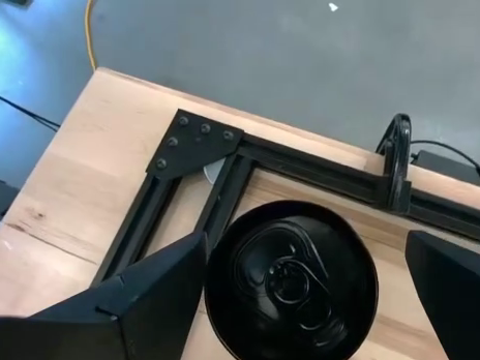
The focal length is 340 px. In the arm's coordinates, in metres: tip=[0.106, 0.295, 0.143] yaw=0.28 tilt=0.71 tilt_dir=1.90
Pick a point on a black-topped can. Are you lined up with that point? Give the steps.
Black-topped can: at (291, 288)
Where the gripper would land, going straight down: (310, 247)
Offset right in the picture: about -0.006 m
Offset up in the picture: about -0.013 m
Picture right, in the arm's axes = (cos(yaw), sin(yaw)) = (cos(0.28), sin(0.28)) = (0.961, 0.276)
Picture up, in the arm's axes = (-sin(yaw), cos(yaw)) = (-0.276, 0.961)
Move = offset right * picture right + offset up * picture up = -0.006 * (0.961, 0.276) + (-0.013) * (-0.276, 0.961) = (-0.002, -0.014) m
Goal = tip + move = (0.106, 0.295) + (-0.002, -0.014) = (0.104, 0.281) m
Length of the move = sqrt((-0.002)^2 + (-0.014)^2) = 0.014 m
Lined up (within 0.02 m)? 0.014 < 0.02, so yes
